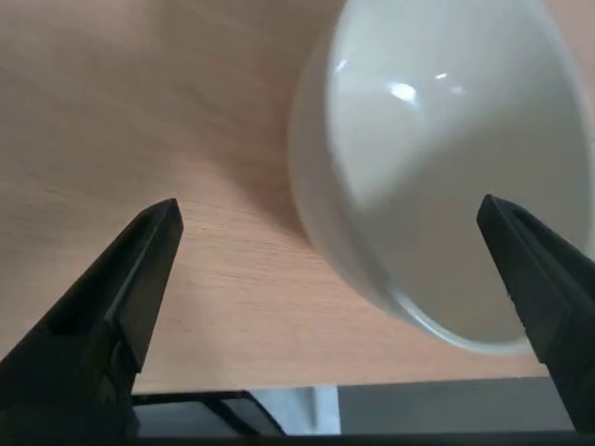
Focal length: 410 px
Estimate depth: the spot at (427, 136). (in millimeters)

The range from the camera to the spot at (427, 136) is 194 millimeters.

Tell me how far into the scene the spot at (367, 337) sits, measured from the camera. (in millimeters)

Along the camera's viewing axis, the spot at (367, 337) is 183 millimeters out.

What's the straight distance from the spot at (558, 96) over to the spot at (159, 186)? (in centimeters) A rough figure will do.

The actual distance between the spot at (558, 96) and the spot at (159, 186) is close to 17 centimeters.

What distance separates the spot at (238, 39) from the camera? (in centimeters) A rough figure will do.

The depth of the spot at (238, 39) is 17 centimeters.

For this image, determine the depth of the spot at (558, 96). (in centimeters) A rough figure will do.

In this image, the depth of the spot at (558, 96) is roughly 17 centimeters.

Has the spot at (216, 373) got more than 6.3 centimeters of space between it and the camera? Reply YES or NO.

YES

